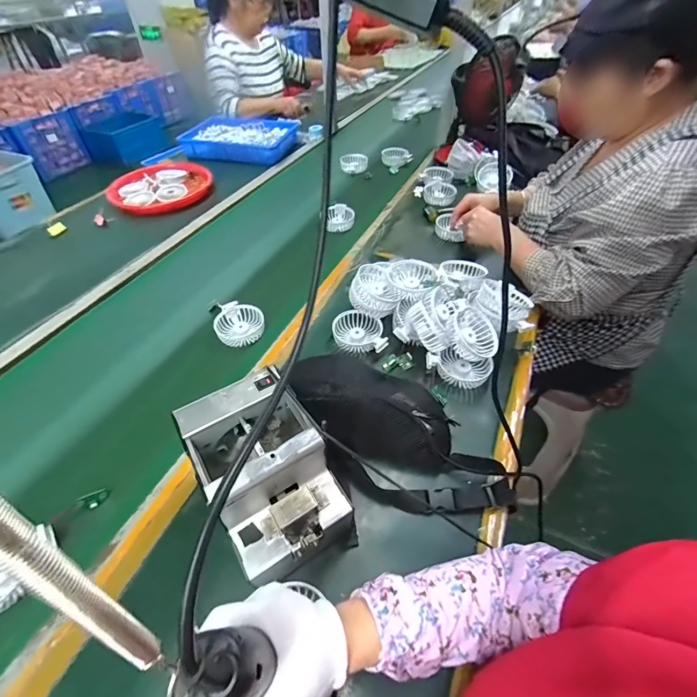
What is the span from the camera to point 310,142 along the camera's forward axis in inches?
49.78

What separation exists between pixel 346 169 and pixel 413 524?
101.1 cm

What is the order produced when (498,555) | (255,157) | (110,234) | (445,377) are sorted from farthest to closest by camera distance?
(255,157) → (110,234) → (445,377) → (498,555)

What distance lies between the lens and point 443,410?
1.836 ft

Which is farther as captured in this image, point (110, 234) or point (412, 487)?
point (110, 234)

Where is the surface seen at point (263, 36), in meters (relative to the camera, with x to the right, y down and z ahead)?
(-0.326, -1.202, 1.400)

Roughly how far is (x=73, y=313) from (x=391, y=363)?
2.120 feet

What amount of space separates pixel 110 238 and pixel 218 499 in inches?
42.08

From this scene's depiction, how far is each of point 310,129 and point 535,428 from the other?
1201 mm

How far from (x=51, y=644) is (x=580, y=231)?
2.982ft

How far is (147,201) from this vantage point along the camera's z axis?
101.2cm

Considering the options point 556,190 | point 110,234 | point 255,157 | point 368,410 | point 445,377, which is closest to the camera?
point 368,410

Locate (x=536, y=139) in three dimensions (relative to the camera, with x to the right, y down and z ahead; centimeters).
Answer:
(55.7, -61.9, 107.7)

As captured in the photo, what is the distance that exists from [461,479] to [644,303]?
1.735ft

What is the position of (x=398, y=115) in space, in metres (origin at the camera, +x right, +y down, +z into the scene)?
(0.197, -0.916, 1.428)

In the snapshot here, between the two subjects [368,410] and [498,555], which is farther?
[368,410]

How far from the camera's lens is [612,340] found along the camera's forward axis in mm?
744

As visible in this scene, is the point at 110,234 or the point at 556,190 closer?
the point at 556,190

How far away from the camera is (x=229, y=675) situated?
18.0 cm

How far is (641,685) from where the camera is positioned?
18.0 centimetres

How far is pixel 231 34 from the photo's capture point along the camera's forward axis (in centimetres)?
132.3

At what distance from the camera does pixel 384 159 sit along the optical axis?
114.8 centimetres

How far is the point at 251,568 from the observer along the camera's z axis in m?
0.362
